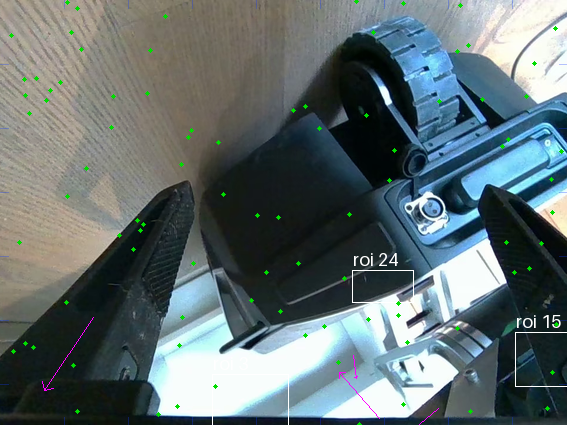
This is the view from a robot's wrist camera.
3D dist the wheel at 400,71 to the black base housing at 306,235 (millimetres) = 170
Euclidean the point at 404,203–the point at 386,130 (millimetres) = 86
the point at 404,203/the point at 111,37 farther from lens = point at 404,203
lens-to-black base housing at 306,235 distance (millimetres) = 361
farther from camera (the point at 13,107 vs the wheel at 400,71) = wheel at 400,71
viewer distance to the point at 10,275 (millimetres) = 493
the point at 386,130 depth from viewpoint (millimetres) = 366
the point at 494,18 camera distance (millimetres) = 531
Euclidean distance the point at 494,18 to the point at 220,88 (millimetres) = 422
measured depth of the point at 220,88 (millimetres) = 375
